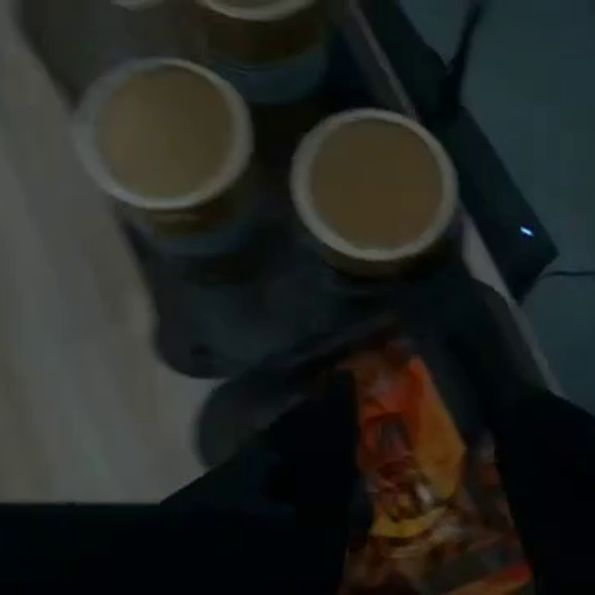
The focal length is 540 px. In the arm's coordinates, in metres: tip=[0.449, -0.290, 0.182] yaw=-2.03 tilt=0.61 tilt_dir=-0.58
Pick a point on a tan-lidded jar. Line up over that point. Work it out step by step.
Tan-lidded jar: at (372, 172)
Where the gripper would land: (374, 418)
Error right in the image ≈ -0.007 m
Error up in the image ≈ 0.085 m
Image right, in the arm's axes = (cos(yaw), sin(yaw)) = (cos(-2.03), sin(-2.03)) = (-0.443, -0.896)
Image up, in the arm's axes = (-sin(yaw), cos(yaw)) = (0.896, -0.443)
Move = error right * image right + error up * image up = -0.007 * (-0.443, -0.896) + 0.085 * (0.896, -0.443) = (0.079, -0.031) m
Target = tip + move = (0.449, -0.290) + (0.079, -0.031) = (0.528, -0.321) m
Length of the move = sqrt(0.079^2 + (-0.031)^2) = 0.085 m
Lined up before moving (within 0.02 m)? 0.085 >= 0.02, so no
